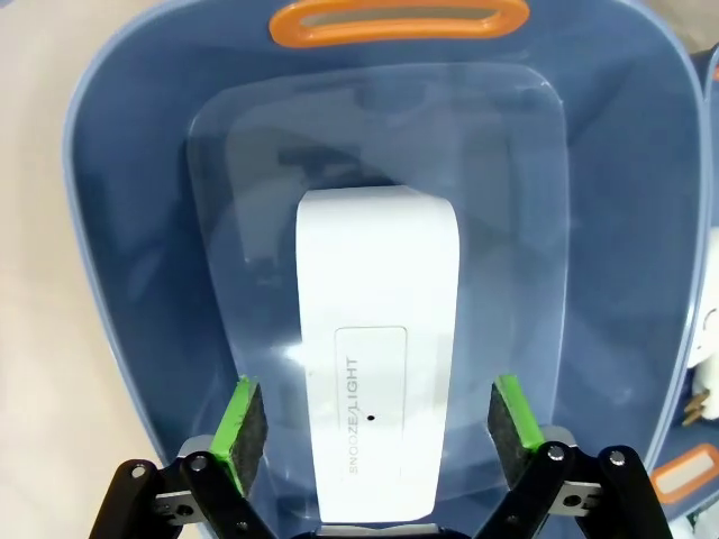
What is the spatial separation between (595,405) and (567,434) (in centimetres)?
11.6

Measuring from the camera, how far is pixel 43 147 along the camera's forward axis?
166 mm

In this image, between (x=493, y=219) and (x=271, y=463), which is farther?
(x=271, y=463)

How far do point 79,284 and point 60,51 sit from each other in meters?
0.132

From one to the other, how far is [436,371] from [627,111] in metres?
0.130

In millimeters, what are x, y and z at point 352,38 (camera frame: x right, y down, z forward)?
(-2, -80, 122)

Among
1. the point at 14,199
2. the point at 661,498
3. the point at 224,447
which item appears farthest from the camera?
the point at 661,498

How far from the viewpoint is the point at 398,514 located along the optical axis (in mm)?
151

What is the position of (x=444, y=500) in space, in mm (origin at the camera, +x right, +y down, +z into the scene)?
(58, 153, 245)

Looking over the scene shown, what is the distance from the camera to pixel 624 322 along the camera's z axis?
16.0 cm

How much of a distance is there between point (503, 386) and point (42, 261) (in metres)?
0.242

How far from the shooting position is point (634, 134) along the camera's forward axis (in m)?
0.133

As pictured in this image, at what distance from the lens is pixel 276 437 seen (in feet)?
0.732

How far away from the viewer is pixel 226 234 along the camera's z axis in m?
0.184

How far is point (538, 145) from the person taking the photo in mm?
182

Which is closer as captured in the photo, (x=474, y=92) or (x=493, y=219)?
(x=474, y=92)

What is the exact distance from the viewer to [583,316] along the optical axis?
195mm

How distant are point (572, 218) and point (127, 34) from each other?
20.7 centimetres

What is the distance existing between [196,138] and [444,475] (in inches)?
9.64

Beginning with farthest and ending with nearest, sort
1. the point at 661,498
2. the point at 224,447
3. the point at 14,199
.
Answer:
the point at 661,498, the point at 14,199, the point at 224,447

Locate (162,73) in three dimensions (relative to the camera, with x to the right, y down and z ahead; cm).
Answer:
(-6.4, -6.6, 11.1)

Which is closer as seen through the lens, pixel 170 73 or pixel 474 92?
pixel 170 73

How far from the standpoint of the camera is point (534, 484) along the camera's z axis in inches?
3.16
